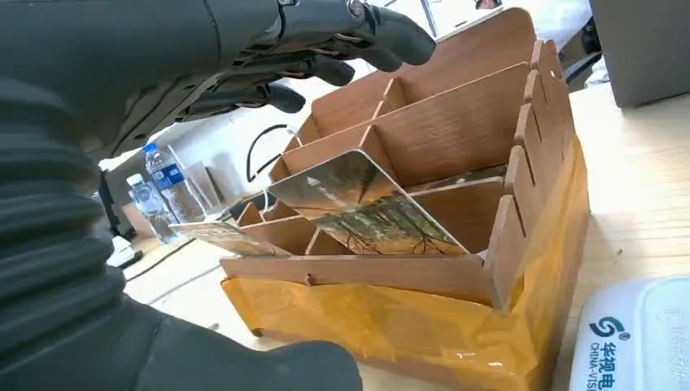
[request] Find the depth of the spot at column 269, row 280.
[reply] 211 millimetres.
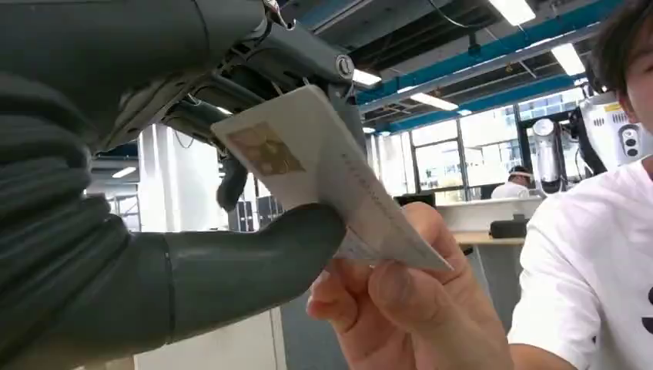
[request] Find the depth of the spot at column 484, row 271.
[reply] 2306 millimetres.
